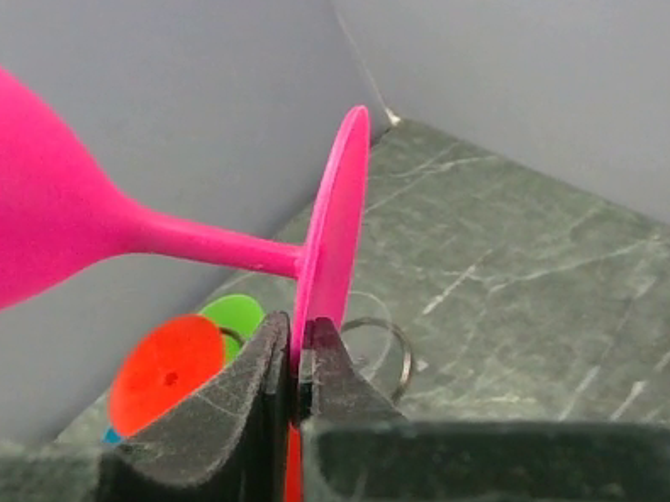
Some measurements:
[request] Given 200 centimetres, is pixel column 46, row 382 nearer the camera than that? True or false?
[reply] True.
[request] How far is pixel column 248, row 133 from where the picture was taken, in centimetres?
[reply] ~88.3 centimetres.
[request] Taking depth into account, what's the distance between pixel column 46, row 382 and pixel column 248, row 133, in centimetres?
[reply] ~41.9 centimetres.
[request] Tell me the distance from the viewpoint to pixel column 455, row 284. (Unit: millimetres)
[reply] ~742 millimetres.
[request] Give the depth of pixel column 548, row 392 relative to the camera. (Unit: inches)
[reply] ~24.3 inches.
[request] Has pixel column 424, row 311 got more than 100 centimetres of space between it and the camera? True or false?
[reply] False.
